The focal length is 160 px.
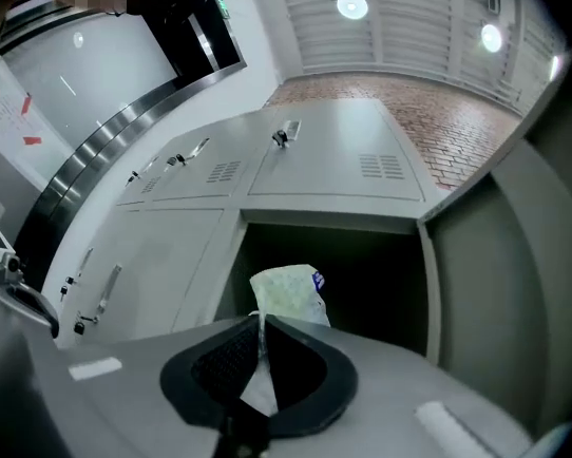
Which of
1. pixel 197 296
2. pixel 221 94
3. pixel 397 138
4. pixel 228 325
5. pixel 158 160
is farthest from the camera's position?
pixel 221 94

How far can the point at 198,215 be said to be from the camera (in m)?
0.254

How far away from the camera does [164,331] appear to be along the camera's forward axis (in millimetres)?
149

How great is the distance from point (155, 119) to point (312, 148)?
803 mm

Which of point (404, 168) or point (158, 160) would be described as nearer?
point (404, 168)

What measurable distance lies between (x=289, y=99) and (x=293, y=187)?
2.062 meters

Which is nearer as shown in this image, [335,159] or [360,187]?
[360,187]

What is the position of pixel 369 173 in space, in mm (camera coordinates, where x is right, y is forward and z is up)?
(133, 236, 88)

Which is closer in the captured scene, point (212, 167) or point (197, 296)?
point (197, 296)

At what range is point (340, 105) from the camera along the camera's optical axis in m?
0.410

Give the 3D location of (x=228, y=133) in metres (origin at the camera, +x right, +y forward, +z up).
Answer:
(-0.171, 0.437, 0.299)

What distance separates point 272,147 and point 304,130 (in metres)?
0.092

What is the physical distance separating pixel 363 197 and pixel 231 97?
61.09 inches

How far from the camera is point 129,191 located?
1.384ft

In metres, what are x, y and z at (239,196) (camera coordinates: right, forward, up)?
(-0.078, 0.259, 0.055)

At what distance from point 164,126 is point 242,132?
1.905ft

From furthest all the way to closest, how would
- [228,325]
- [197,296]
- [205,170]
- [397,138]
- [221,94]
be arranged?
[221,94] → [205,170] → [397,138] → [197,296] → [228,325]

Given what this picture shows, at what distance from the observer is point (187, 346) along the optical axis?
5.0 centimetres

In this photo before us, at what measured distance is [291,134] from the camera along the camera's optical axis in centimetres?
34.6

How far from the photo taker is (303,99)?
1.580m

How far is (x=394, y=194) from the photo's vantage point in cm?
20.6

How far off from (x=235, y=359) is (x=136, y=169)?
0.832m

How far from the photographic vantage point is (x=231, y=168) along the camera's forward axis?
315 mm
